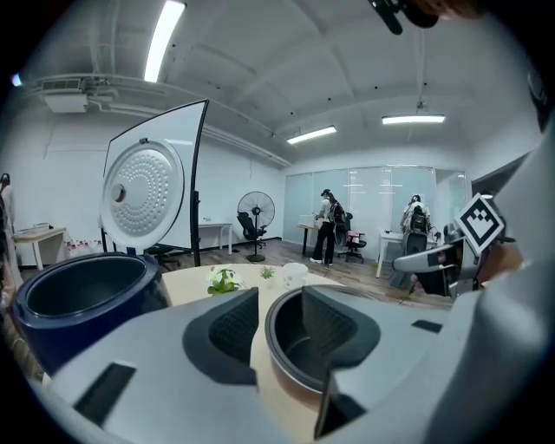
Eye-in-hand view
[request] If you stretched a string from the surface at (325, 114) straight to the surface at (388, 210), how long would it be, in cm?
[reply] 278 cm
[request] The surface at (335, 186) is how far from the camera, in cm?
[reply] 344 cm
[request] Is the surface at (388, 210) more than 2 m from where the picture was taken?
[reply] yes
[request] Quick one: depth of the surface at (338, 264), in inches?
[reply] 101 in
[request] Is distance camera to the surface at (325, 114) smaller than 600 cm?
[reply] yes
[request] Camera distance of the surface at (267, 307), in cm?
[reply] 38 cm
